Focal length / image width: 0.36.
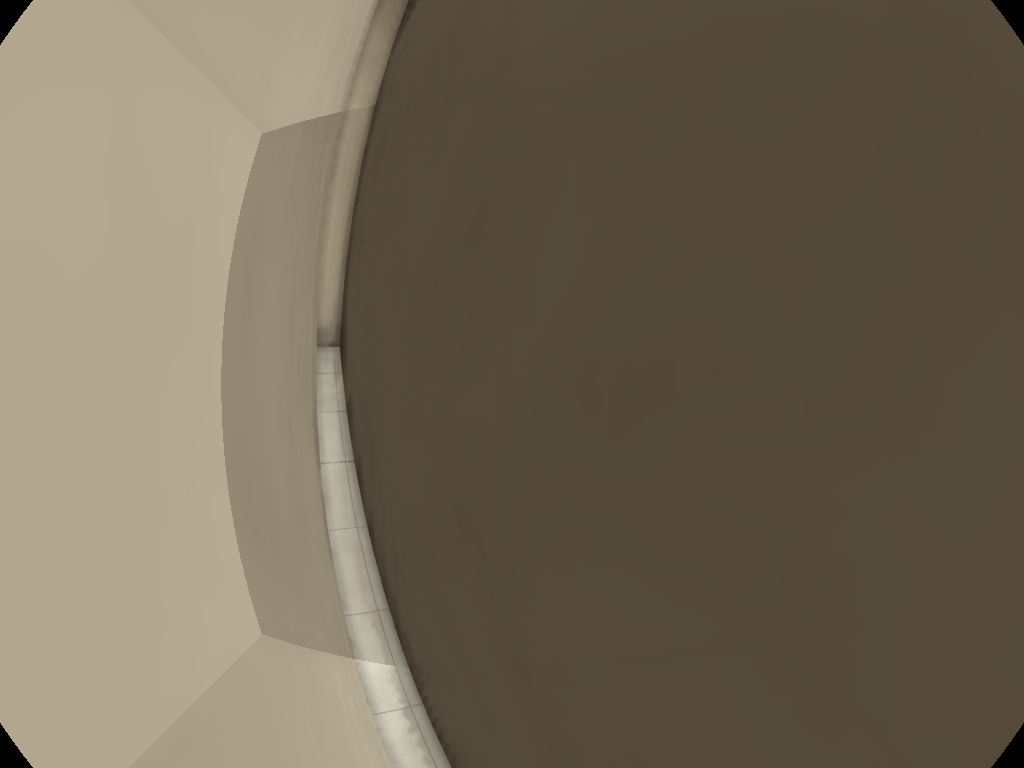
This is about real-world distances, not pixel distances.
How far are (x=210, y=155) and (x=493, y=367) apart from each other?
289 millimetres

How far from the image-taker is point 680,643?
0.472 feet

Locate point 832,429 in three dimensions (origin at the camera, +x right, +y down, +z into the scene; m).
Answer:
(0.112, 0.016, 0.094)

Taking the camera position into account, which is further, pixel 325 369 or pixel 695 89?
pixel 325 369

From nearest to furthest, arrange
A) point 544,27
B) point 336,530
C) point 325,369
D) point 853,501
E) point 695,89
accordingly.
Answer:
point 853,501, point 695,89, point 544,27, point 336,530, point 325,369

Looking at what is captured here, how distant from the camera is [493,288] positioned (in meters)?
0.312

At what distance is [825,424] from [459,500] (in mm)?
364

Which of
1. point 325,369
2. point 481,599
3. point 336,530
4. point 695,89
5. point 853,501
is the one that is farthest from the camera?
point 325,369

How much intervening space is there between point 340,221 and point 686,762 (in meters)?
2.324

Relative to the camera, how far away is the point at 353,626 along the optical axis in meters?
0.965

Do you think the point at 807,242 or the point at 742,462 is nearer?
the point at 807,242

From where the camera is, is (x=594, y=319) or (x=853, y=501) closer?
(x=853, y=501)

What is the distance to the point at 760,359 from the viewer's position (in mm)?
121

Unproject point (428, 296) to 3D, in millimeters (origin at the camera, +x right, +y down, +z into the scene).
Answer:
(-112, -117, 478)

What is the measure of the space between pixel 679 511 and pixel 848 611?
0.093 metres

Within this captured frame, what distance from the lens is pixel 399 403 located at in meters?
0.641

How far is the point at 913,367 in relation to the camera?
6.7cm

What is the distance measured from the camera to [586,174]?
0.202 m

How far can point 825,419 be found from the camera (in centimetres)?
9.7

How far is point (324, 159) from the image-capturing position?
14.42 inches

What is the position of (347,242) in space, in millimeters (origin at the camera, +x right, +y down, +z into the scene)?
(-963, -828, 1913)

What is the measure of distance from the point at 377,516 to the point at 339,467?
62.2 centimetres

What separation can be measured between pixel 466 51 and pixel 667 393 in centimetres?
54.9
